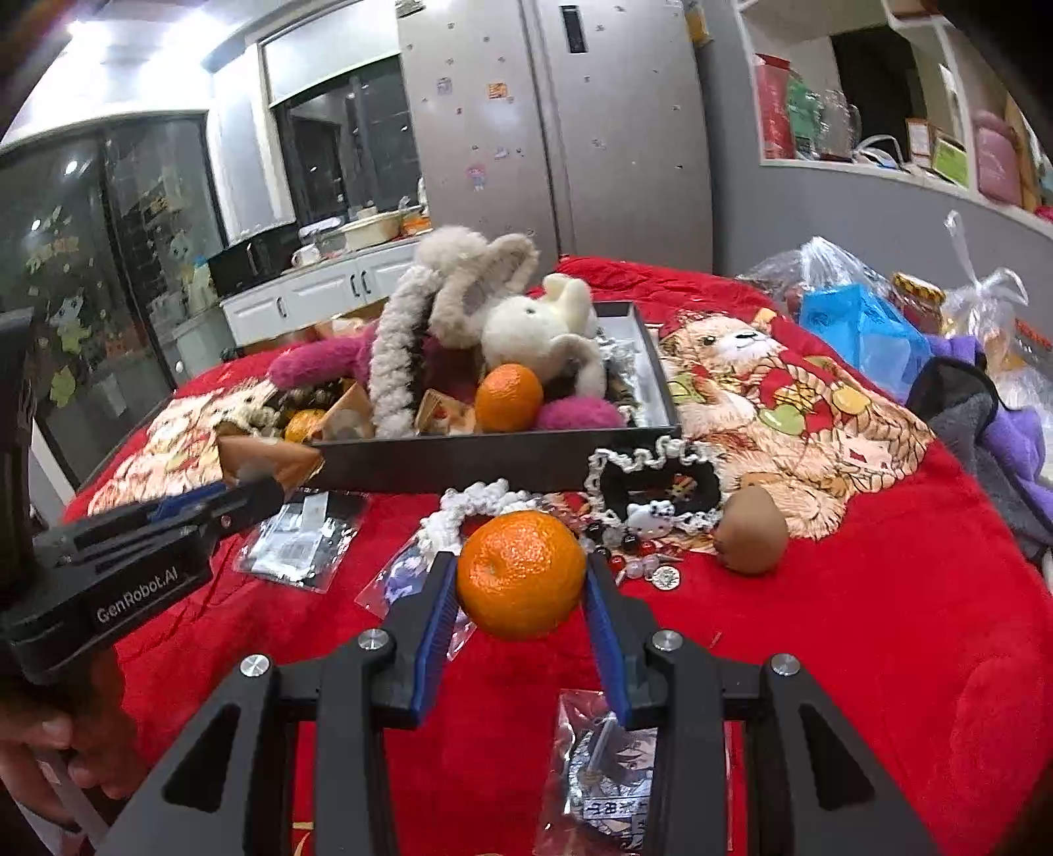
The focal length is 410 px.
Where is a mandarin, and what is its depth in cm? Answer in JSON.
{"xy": [520, 573], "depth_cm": 9.9}
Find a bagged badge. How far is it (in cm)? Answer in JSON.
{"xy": [606, 777], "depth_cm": 9.7}
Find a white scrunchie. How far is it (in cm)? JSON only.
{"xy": [474, 504], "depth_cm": 19.8}
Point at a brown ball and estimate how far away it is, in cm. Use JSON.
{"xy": [754, 537], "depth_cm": 14.6}
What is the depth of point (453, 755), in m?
0.11
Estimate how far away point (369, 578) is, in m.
0.18
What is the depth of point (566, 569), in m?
0.10
